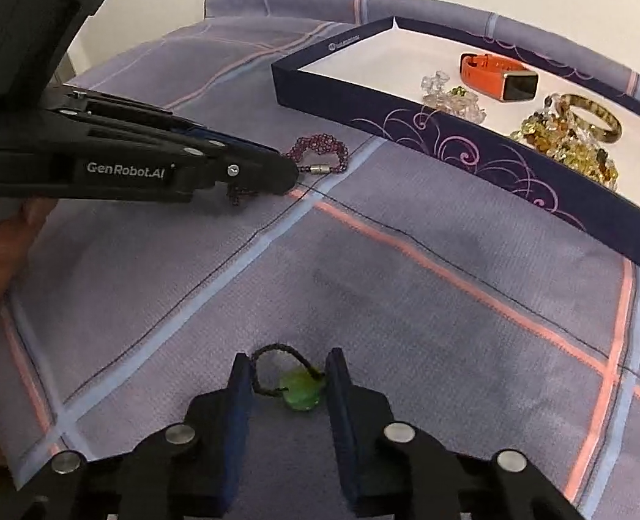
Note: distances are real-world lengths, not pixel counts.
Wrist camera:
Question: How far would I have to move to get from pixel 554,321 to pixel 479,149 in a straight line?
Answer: 0.096 m.

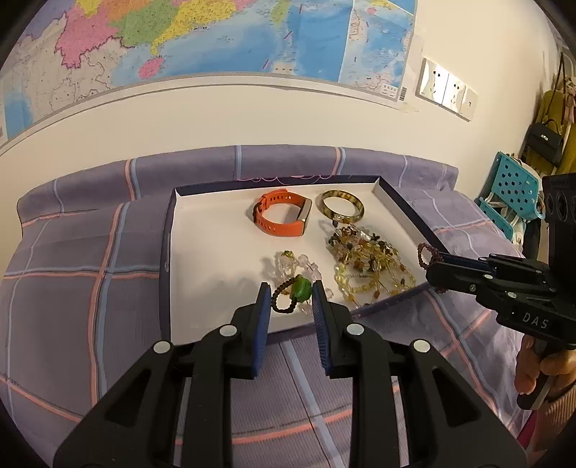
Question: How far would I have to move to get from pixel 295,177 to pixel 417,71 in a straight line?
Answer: 0.332 m.

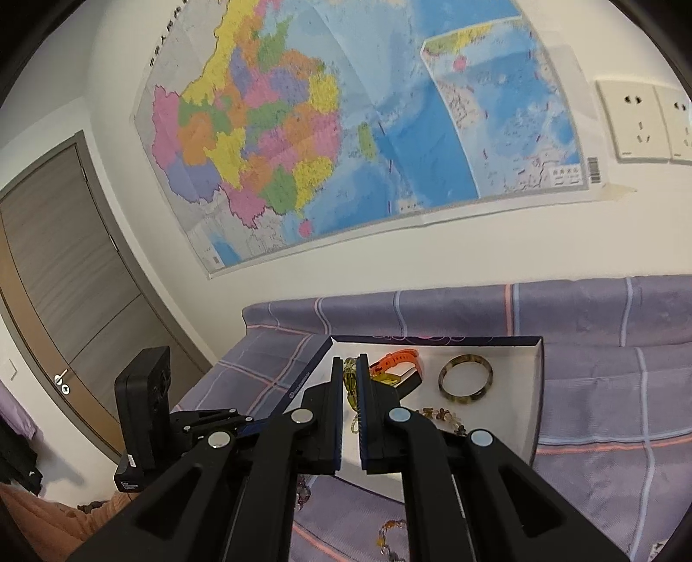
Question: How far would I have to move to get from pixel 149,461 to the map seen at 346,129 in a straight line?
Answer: 0.385 m.

